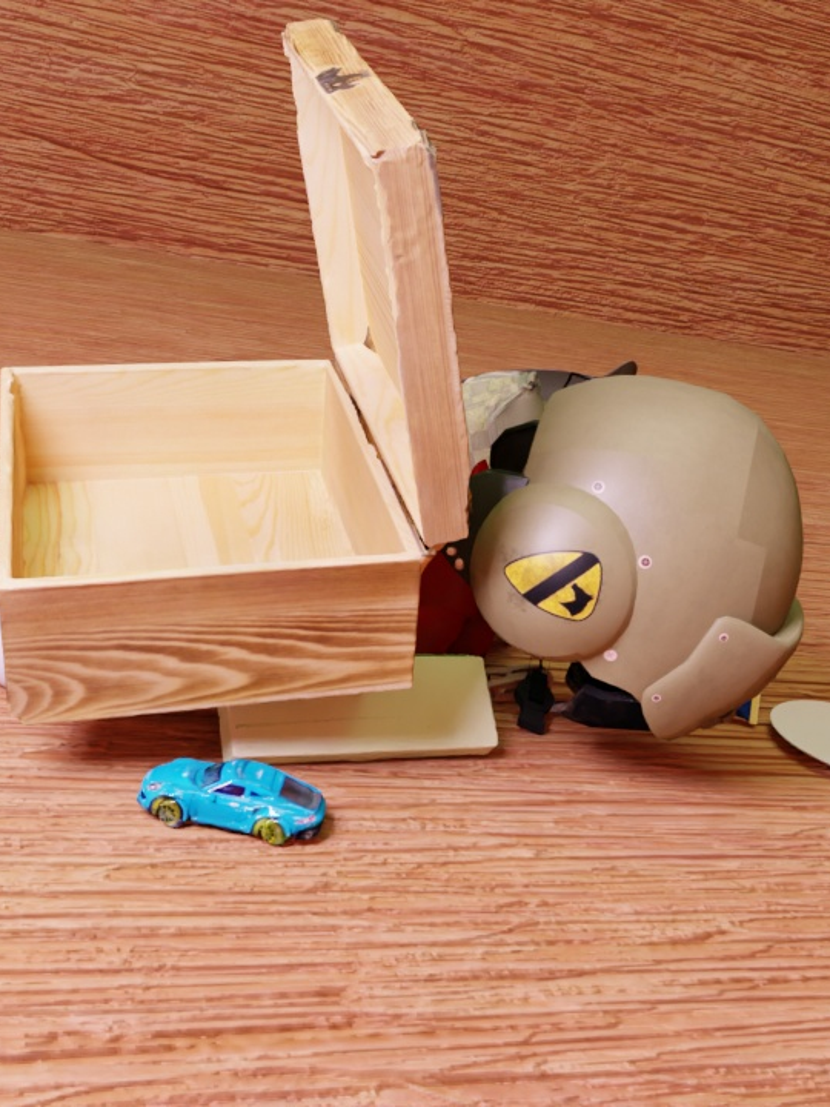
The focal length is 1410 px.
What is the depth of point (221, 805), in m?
0.777
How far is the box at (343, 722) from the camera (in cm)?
92.7
